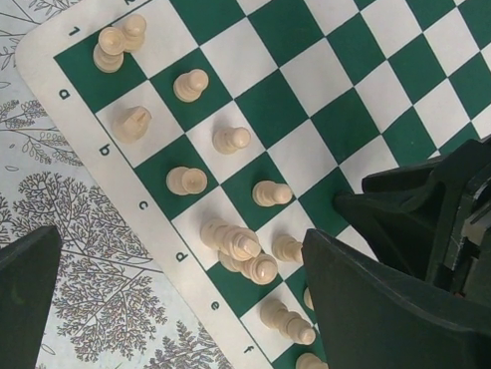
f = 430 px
> I need to know whether the green-and-white checked chessboard at pixel x=344, y=34 is less than 0.5 meters from the hand's fingertips. Write 1 for yes and 0 for no.
1
